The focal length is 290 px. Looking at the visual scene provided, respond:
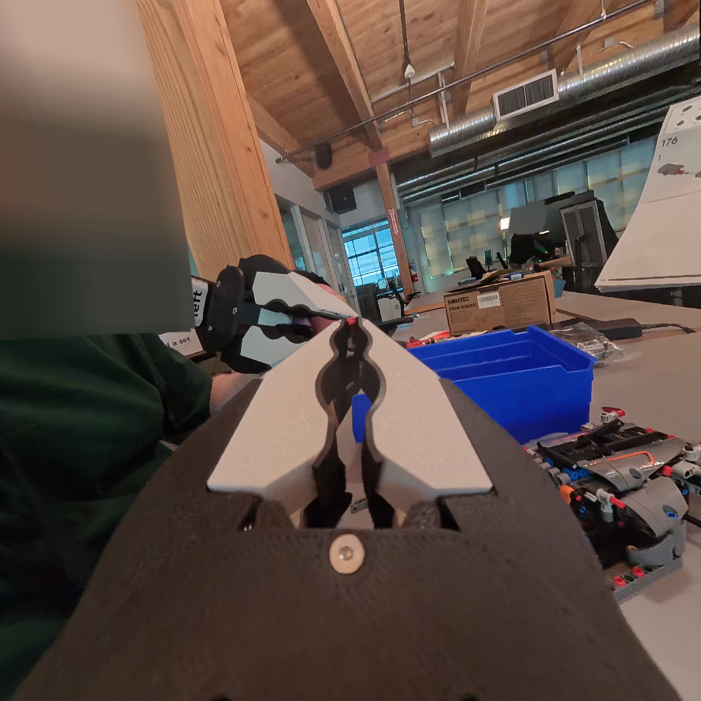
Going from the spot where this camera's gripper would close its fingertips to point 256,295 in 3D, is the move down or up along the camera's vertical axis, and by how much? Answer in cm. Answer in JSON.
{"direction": "up", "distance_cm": 2.7}

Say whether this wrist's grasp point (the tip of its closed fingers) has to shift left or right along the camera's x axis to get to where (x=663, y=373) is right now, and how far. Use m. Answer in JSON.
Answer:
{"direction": "right", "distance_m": 0.473}

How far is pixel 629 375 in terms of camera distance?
46.8cm

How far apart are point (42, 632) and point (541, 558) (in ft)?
0.97

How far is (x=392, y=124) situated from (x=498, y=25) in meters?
1.64

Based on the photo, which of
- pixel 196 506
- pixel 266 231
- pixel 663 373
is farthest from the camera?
pixel 266 231

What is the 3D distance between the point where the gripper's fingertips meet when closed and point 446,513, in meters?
0.11

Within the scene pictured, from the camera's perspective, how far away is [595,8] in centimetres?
303.9

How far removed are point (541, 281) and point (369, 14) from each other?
365.4cm

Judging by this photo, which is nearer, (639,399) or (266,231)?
(639,399)

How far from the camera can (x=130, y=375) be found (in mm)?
312

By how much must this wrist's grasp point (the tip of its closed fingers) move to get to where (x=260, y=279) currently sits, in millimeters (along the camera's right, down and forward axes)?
(-68, -39, 69)

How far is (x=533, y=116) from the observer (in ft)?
12.67

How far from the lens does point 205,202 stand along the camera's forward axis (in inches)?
25.26

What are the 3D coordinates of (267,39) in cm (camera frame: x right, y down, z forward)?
(-79.2, -296.9, 280.5)

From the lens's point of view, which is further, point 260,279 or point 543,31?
point 543,31

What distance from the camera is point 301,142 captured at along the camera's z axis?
4553 mm

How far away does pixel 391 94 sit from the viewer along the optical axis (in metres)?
3.93

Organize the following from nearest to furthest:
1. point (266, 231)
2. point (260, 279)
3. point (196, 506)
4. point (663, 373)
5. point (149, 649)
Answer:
point (149, 649) < point (196, 506) < point (260, 279) < point (663, 373) < point (266, 231)

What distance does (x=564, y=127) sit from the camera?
4470mm

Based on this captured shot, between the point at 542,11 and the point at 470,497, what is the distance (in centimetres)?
537.7

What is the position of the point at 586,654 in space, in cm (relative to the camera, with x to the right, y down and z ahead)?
(3.2, 4.1, 4.0)

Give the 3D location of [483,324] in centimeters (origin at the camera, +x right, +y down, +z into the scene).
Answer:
(41.4, -8.0, 91.3)

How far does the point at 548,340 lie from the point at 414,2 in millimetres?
4067

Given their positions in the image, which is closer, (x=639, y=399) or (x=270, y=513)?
(x=270, y=513)

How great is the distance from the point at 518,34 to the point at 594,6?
2.385ft

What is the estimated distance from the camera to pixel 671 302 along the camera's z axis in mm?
2091
